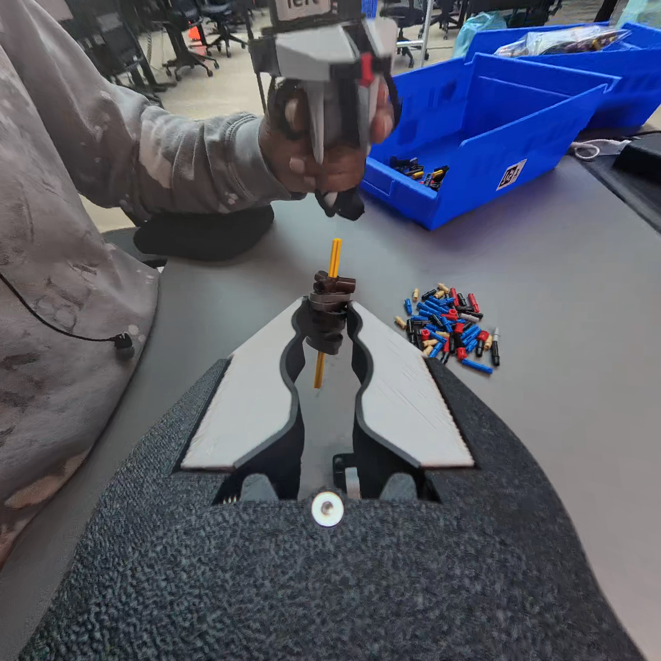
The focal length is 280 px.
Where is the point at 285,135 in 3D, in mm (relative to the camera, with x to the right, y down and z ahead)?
(-37, -163, 231)

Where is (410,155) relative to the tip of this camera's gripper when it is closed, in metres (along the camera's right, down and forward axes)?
(0.136, -0.281, 0.316)

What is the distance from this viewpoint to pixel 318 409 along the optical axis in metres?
0.220

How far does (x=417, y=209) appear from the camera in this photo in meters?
0.329

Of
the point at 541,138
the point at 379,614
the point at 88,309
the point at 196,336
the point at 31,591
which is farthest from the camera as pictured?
the point at 541,138

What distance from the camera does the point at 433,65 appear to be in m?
0.408

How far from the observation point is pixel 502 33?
1.740ft

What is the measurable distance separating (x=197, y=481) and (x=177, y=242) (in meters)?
0.350

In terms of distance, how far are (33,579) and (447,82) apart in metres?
0.703

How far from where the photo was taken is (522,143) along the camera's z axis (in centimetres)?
31.3

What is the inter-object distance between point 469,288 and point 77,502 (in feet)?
1.207

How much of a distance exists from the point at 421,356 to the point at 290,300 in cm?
21.1

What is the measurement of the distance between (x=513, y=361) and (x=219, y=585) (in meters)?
0.258

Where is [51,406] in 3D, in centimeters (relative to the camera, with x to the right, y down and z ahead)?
(-18.4, 5.0, 18.3)

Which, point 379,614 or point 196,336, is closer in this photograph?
point 379,614

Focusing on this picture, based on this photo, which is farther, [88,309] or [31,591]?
[88,309]

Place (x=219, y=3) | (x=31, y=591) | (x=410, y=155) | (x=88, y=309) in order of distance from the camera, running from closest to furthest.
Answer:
(x=31, y=591) → (x=88, y=309) → (x=410, y=155) → (x=219, y=3)

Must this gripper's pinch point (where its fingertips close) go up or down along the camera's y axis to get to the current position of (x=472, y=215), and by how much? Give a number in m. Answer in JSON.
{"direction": "up", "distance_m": 0.135}

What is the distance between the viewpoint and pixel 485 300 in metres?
0.276

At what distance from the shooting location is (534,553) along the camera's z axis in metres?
0.049

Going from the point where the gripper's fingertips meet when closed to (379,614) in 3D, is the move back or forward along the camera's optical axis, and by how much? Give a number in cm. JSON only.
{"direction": "back", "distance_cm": 11.3}

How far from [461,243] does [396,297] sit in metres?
0.120

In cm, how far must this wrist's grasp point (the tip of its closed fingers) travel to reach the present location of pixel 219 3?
594.2

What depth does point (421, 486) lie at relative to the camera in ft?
0.208

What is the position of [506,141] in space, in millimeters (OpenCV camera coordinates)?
(184, -197, 289)

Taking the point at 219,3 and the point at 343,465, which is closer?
the point at 343,465

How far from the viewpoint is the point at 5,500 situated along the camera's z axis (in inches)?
6.68
